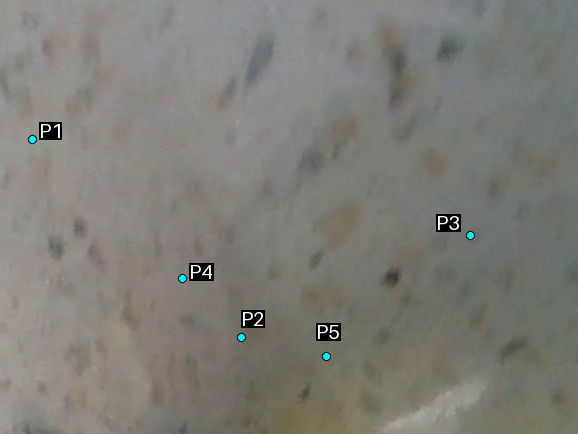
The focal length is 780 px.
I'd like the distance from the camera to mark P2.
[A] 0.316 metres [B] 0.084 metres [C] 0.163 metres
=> [B]
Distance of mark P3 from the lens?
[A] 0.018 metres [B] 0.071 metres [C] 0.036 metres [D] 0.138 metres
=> [B]
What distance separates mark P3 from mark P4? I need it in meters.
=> 0.032 metres
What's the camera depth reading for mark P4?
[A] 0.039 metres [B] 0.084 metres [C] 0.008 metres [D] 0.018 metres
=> [B]
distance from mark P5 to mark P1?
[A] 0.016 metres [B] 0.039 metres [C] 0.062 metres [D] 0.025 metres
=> [B]
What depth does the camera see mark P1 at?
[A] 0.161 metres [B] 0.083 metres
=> [B]
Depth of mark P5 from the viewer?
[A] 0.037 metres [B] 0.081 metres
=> [B]
